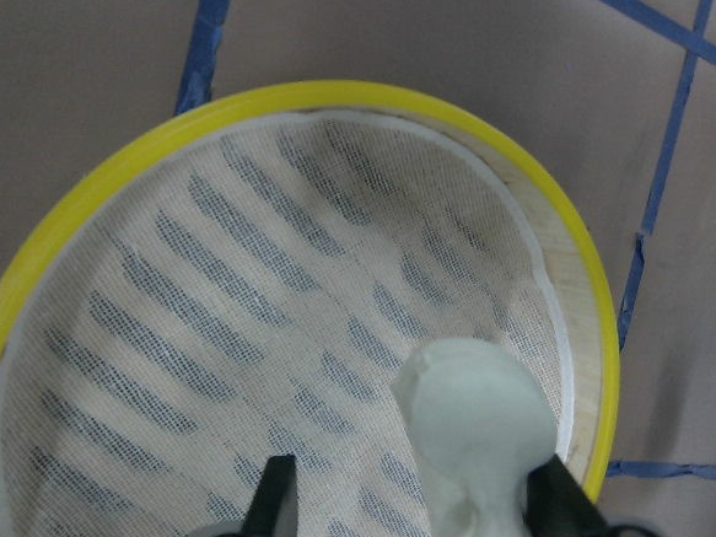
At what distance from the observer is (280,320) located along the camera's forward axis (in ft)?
0.688

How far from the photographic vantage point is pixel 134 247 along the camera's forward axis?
182 mm

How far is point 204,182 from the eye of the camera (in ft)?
0.619

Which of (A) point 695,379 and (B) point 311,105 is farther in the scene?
(A) point 695,379

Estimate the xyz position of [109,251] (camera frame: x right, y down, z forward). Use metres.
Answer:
(-0.077, -0.005, 0.178)

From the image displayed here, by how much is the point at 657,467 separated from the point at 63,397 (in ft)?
1.060

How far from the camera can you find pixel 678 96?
301mm

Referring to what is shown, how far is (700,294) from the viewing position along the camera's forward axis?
33.0cm

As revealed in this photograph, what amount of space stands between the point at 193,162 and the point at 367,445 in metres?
0.128

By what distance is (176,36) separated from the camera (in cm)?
19.7

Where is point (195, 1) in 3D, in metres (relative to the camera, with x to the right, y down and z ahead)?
(-0.056, -0.092, 0.198)

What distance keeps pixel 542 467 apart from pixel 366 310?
0.096 metres

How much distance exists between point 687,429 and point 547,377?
0.165 metres

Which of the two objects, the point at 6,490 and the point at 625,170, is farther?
the point at 625,170

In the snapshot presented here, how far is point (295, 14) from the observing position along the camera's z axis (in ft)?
0.697

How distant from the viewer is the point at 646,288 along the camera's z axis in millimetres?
311

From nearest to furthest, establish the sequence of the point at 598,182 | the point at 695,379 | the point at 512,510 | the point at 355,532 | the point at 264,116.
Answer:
1. the point at 512,510
2. the point at 264,116
3. the point at 355,532
4. the point at 598,182
5. the point at 695,379

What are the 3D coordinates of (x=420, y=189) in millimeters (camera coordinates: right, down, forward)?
(24, -30, 219)

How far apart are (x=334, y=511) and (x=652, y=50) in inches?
10.63

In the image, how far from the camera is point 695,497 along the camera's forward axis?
35.5 centimetres

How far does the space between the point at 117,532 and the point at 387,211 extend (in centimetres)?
14.7

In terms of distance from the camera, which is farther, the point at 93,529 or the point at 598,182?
the point at 598,182

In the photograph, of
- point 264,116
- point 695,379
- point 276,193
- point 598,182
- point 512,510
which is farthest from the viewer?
point 695,379
